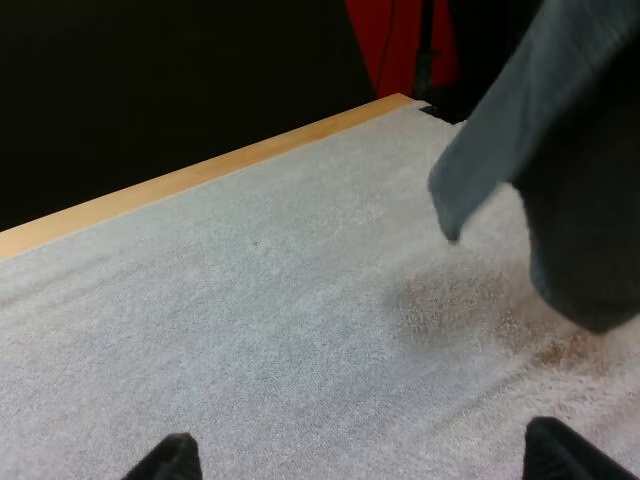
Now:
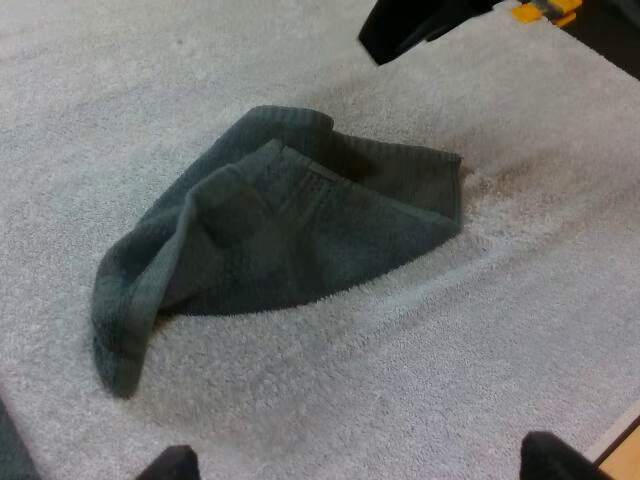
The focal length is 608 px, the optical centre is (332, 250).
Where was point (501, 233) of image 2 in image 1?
[583, 398]
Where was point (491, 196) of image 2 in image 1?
[567, 359]
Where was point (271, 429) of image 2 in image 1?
out of view
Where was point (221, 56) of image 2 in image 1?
[292, 251]
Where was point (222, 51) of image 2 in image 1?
[292, 246]
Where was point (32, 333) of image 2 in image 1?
out of view
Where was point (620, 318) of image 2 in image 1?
out of view
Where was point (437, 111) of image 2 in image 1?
[498, 277]
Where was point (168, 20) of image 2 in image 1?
[244, 225]
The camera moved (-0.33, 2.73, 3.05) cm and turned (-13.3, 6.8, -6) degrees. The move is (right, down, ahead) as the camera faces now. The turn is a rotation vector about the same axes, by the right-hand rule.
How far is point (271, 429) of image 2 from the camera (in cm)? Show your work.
Match in image 1: out of view, so can't triangulate
Depth ~ 33.5 cm
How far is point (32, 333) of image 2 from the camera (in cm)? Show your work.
Match in image 1: out of view, so can't triangulate
Depth ~ 35.1 cm
